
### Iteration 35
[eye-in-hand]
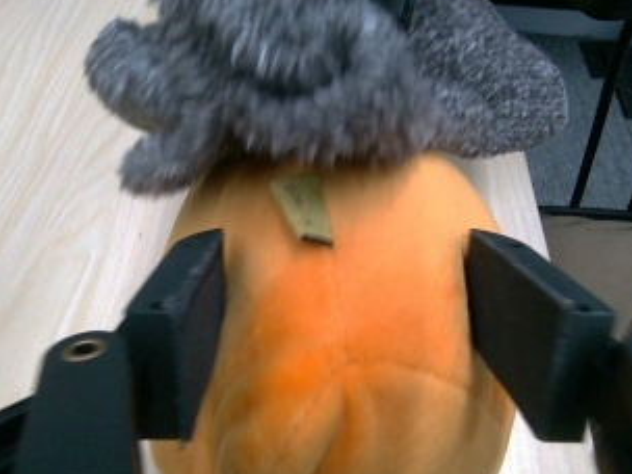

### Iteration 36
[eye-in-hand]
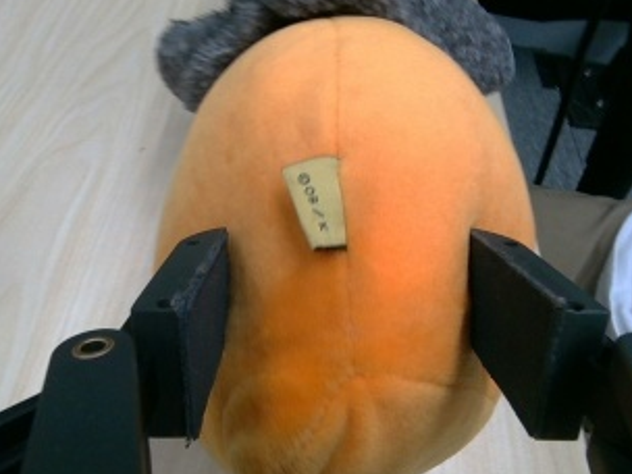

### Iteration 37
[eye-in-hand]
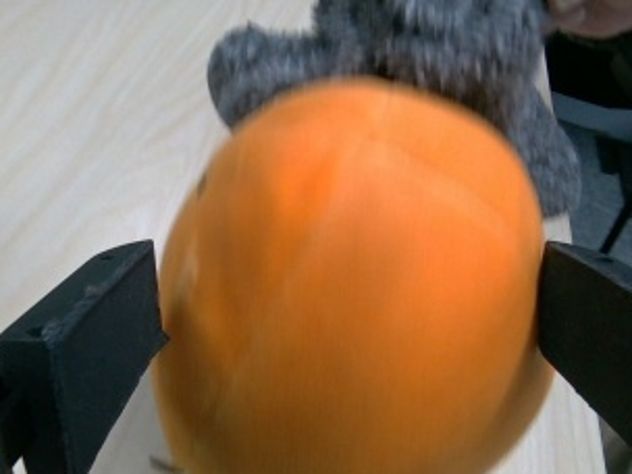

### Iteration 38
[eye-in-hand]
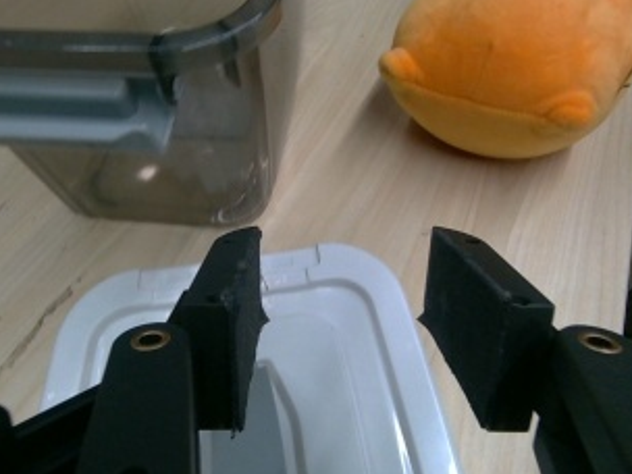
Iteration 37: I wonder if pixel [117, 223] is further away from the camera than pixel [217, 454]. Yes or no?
yes
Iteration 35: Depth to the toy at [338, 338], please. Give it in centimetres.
8.5 centimeters
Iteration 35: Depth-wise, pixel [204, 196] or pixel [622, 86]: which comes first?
pixel [204, 196]
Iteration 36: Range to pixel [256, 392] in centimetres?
8.5 centimeters
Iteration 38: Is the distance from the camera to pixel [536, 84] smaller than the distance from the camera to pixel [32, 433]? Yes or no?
no
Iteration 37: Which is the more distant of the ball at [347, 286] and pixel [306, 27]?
pixel [306, 27]
